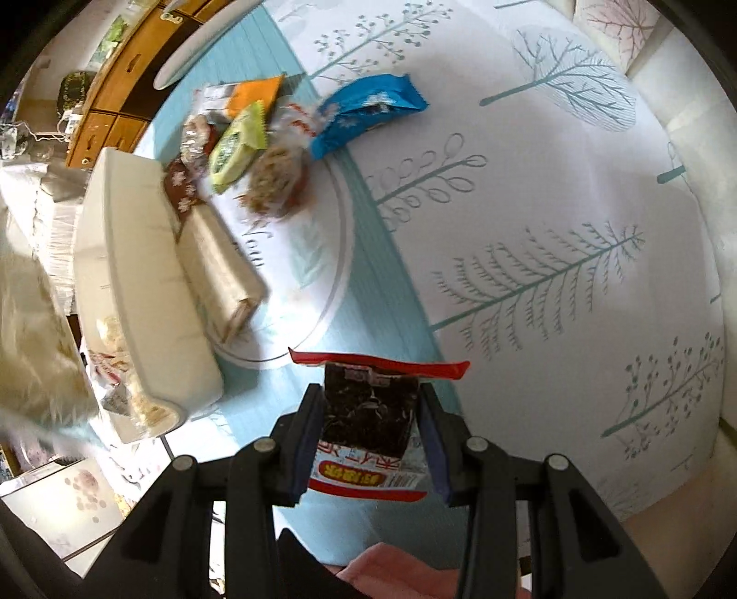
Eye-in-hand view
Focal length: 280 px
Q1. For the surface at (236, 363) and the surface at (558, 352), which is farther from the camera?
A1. the surface at (236, 363)

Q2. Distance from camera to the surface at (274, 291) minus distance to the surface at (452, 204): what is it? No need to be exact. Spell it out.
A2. six centimetres

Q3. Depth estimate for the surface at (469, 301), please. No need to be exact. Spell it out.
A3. sixteen centimetres

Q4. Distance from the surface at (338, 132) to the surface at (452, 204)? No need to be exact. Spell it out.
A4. nine centimetres

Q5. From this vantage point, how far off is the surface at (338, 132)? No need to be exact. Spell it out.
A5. fifteen centimetres

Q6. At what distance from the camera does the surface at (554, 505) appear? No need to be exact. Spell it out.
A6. five centimetres

